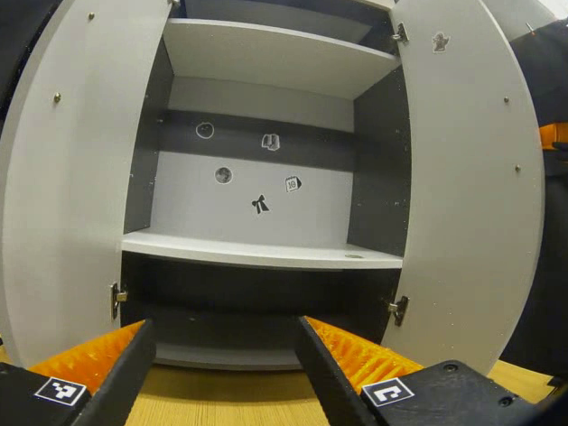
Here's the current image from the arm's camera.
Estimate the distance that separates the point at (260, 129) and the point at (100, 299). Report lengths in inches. 21.5in
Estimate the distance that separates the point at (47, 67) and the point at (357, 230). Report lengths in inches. 26.9in
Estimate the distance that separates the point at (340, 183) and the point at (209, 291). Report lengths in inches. 17.6in
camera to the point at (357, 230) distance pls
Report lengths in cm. 69.3cm
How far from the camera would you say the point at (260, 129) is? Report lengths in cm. 66.5cm
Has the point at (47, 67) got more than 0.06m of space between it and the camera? yep
